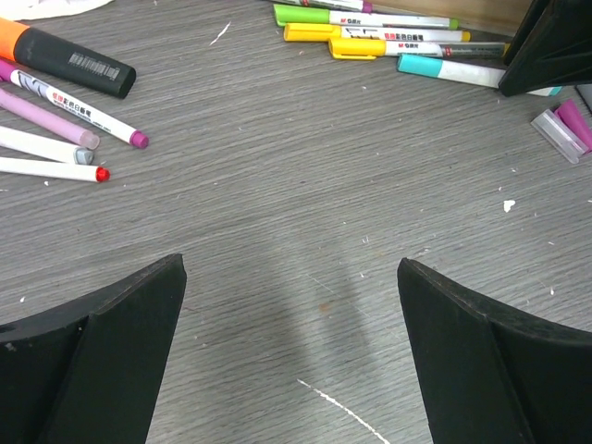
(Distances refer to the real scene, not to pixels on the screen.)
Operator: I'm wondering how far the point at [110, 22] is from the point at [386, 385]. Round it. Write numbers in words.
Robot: thirty-one centimetres
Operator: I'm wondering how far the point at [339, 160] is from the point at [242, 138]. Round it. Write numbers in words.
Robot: seven centimetres
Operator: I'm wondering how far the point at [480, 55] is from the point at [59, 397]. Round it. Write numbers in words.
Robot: thirty-two centimetres
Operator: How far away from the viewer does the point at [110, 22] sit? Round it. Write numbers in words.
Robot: twenty-six centimetres
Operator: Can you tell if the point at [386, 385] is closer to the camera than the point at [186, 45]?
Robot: yes
